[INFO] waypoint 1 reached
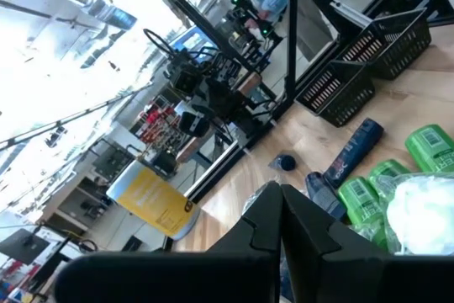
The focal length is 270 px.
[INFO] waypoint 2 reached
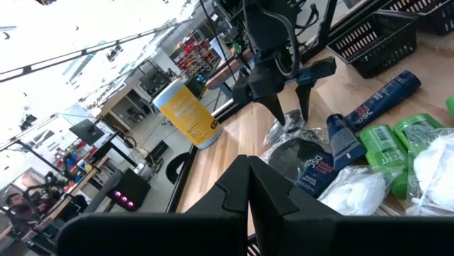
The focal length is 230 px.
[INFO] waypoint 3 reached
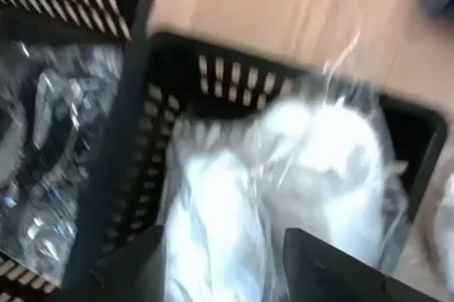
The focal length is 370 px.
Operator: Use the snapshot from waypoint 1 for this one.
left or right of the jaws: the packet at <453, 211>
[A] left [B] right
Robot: B
